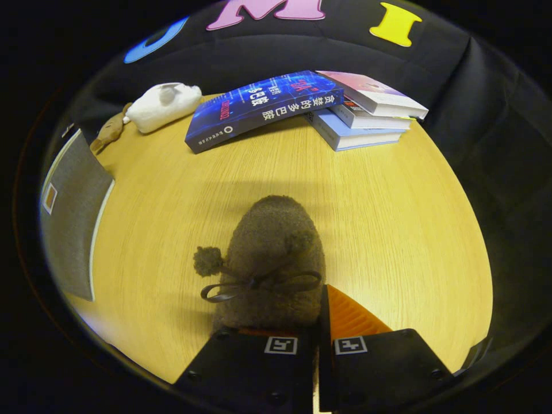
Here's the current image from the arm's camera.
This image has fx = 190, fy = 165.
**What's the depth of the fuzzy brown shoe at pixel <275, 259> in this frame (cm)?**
12.6 cm

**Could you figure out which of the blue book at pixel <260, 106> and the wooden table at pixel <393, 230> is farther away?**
the blue book

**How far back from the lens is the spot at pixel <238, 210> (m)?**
0.231 m

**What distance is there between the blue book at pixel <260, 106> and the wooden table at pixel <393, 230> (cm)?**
27.8 cm

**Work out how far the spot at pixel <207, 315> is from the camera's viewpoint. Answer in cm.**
16.1 cm

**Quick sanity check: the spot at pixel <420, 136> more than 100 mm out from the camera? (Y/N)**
Y

